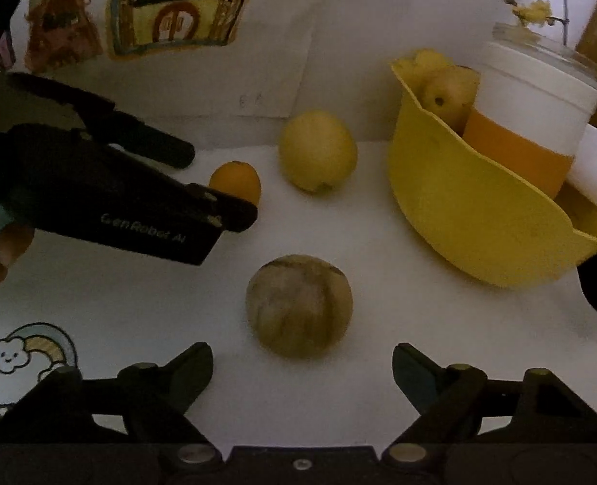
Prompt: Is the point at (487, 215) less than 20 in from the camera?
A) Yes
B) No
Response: A)

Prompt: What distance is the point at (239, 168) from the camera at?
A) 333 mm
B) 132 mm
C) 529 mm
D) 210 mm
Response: D)

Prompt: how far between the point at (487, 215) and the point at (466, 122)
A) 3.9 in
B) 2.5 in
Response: A)

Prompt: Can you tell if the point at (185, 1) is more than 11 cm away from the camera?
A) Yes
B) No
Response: A)

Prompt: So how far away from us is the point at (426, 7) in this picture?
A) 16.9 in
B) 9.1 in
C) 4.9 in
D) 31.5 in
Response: B)

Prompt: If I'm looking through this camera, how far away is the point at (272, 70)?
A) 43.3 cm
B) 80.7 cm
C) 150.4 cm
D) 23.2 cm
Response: D)

